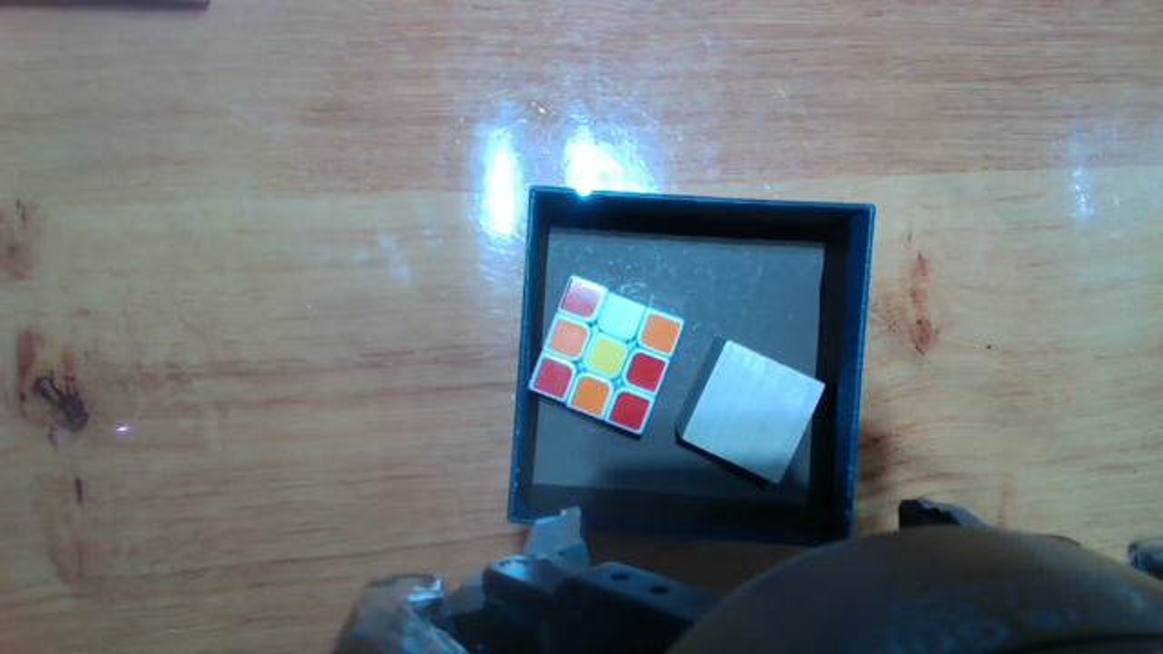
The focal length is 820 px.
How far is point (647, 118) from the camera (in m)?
0.424
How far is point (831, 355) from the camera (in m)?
0.392
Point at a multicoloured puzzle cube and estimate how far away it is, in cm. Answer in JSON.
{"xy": [611, 338], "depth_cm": 36.3}
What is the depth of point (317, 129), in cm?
42.5
